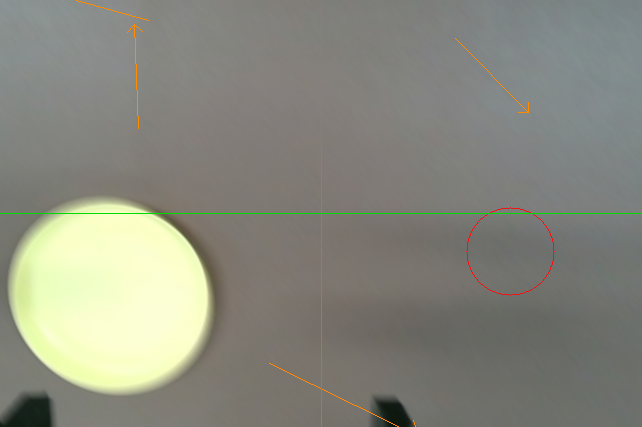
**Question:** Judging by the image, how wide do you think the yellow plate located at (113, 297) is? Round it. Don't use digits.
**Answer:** nineteen centimetres

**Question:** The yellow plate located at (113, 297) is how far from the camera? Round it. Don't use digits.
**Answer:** fifty-one centimetres

